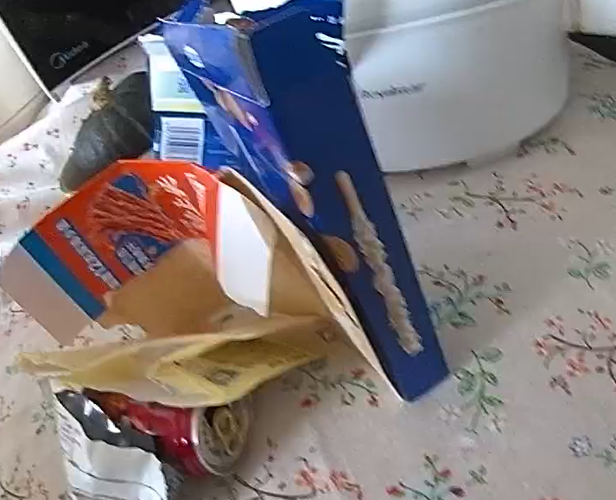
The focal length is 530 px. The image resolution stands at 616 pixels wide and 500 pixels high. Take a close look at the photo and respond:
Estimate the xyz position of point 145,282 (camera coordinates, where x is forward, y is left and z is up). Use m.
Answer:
(0.280, 0.088, -0.013)

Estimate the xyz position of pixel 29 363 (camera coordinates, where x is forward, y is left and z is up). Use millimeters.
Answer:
(256, 152, -48)

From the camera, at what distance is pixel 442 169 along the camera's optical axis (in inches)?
13.76

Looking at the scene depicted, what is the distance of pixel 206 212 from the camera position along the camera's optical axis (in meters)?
0.21

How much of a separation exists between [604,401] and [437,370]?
77 millimetres

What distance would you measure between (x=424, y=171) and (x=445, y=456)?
204mm

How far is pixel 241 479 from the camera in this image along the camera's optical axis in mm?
243

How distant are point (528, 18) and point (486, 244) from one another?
0.14 meters

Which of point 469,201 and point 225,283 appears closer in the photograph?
point 225,283

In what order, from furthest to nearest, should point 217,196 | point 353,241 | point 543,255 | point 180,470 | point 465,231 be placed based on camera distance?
point 465,231
point 543,255
point 180,470
point 217,196
point 353,241

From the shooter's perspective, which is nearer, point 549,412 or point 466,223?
point 549,412

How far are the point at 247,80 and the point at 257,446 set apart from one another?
0.594 feet

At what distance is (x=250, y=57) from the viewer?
5.02 inches

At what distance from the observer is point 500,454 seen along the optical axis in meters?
0.20

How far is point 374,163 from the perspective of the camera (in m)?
0.16

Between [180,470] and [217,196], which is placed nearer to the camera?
[217,196]

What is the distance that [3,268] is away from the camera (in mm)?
235

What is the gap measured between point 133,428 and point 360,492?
4.39 inches

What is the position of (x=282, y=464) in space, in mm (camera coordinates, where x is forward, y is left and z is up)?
(239, 15, -100)

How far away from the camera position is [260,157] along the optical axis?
17.3cm

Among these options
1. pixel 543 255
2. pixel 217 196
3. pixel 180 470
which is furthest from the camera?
pixel 543 255

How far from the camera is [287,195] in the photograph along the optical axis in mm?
170

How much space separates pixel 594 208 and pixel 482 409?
0.483 ft
